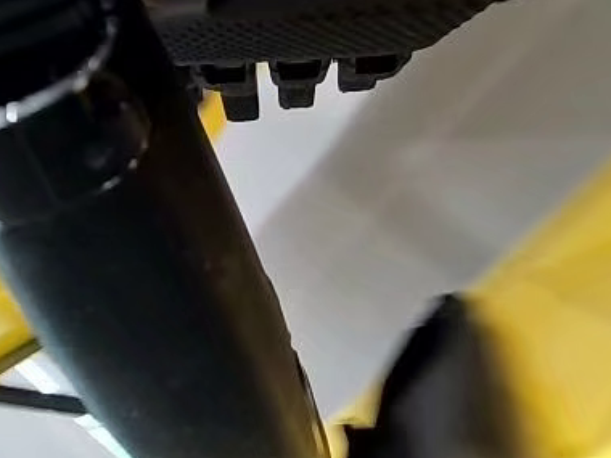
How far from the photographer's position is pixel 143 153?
52 mm

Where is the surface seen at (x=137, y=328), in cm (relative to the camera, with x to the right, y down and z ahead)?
(-2.1, 1.3, 5.9)

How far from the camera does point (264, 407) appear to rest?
0.242ft

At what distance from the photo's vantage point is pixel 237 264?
0.065m

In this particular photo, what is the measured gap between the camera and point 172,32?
0.206 ft

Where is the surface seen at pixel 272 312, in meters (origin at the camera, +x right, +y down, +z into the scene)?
(-0.005, 0.013, 0.073)

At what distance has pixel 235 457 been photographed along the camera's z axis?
0.247ft

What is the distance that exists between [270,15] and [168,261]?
0.106ft

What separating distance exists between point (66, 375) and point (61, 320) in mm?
12

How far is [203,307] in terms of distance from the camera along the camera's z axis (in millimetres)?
61

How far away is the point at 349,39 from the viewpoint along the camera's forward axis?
2.72 inches

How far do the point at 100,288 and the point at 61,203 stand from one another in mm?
12

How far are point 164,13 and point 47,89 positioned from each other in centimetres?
1.8

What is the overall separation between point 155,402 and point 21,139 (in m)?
0.040

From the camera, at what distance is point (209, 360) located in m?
0.065

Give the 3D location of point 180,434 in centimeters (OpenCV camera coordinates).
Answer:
(-1.9, 3.1, 7.0)

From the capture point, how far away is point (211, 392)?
68 mm
